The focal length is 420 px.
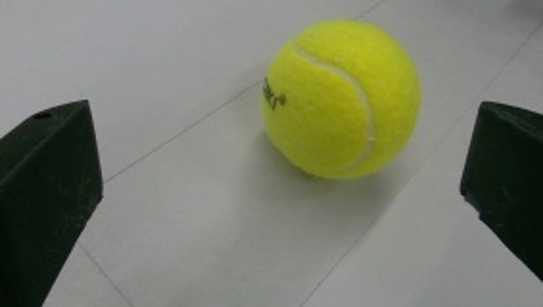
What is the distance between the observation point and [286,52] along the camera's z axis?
6.59 inches

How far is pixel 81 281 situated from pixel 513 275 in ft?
0.58

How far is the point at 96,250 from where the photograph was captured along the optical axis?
15.4 centimetres

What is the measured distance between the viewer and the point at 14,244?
2.53 inches

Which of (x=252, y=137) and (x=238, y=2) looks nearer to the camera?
(x=252, y=137)

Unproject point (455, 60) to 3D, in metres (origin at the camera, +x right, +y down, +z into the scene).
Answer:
(0.119, -0.061, 0.275)

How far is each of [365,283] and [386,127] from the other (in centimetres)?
6.3

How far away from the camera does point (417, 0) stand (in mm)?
311

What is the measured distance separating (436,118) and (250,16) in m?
0.13

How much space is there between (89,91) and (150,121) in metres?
0.04

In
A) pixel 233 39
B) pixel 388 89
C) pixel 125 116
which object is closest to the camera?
pixel 388 89

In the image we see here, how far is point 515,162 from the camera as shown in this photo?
8.3cm

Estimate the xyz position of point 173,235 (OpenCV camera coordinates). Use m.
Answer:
(-0.039, 0.032, 0.163)

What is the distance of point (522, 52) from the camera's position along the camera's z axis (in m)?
0.30

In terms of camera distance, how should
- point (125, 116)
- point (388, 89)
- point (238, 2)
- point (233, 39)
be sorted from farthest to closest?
point (238, 2)
point (233, 39)
point (125, 116)
point (388, 89)

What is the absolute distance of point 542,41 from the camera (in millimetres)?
312

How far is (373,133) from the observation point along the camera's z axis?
0.510 feet

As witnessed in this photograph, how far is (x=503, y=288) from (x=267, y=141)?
4.78 inches

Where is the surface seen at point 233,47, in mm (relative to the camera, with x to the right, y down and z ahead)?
(-22, -61, 239)

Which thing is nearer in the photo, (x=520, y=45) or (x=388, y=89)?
(x=388, y=89)

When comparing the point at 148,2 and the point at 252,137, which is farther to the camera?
the point at 148,2

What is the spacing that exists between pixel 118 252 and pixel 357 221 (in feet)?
0.33

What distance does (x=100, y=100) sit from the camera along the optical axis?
0.20 meters
